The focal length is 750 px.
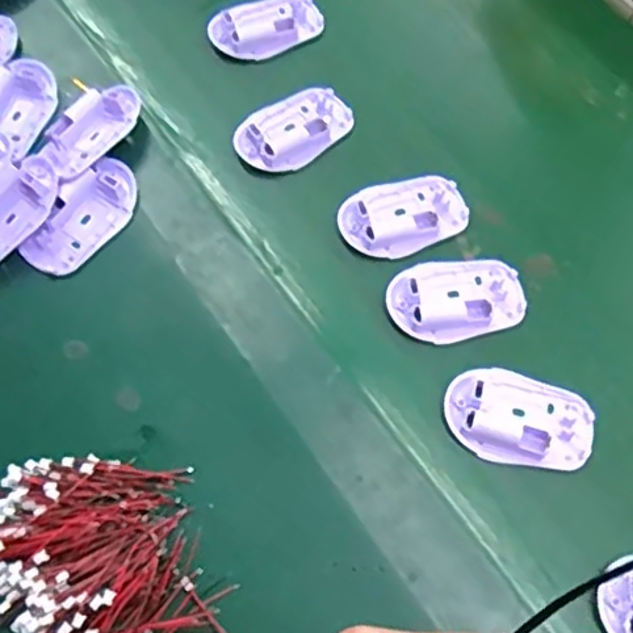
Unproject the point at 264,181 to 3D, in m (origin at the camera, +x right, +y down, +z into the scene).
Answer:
(-0.040, -0.103, 0.580)

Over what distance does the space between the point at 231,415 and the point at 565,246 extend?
27.1 centimetres

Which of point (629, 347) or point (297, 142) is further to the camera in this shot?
point (297, 142)

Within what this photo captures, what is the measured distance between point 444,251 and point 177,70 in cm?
26.7

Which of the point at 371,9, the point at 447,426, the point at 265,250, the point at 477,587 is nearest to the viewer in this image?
the point at 477,587

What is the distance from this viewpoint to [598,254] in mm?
548

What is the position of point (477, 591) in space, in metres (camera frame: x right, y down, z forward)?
(0.095, 0.163, 0.444)

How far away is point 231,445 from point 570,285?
0.26 metres

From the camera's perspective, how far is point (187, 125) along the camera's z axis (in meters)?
0.60

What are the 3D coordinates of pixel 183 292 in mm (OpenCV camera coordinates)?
(-93, -17, 527)

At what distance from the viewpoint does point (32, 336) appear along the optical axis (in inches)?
20.35

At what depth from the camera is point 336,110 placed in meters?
0.60

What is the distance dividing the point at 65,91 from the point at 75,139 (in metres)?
0.06

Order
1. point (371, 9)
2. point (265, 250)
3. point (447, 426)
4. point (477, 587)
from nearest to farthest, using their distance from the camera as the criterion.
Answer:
point (477, 587) < point (447, 426) < point (265, 250) < point (371, 9)

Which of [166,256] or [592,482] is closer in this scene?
[592,482]

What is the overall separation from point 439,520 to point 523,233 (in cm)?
22.3

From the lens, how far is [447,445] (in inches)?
19.12

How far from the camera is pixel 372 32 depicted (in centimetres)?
64.2

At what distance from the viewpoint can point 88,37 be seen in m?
0.62

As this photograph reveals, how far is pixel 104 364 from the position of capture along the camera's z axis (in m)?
0.51

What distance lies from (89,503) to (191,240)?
0.19 meters

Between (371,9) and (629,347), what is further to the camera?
(371,9)

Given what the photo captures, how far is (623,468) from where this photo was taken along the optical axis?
0.48 metres
